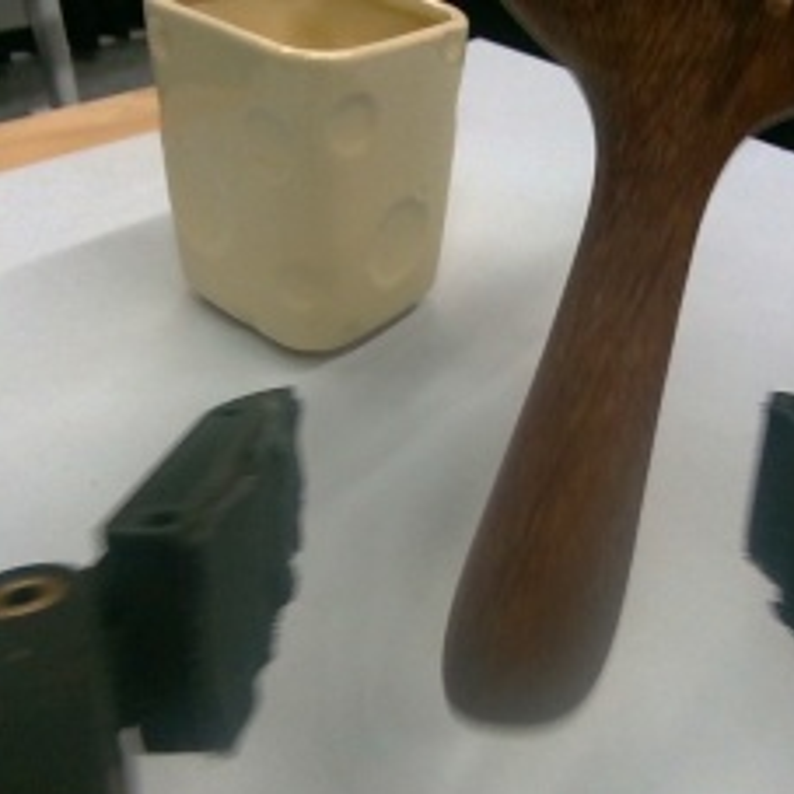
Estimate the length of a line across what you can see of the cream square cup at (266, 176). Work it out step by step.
True size ≈ 9.8 cm
Edge pixels: (166, 176), (449, 176)
Apparent size = 449 - 166 = 283 px
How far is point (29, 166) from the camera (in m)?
0.365
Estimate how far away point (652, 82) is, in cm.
11.5
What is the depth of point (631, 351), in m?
0.122
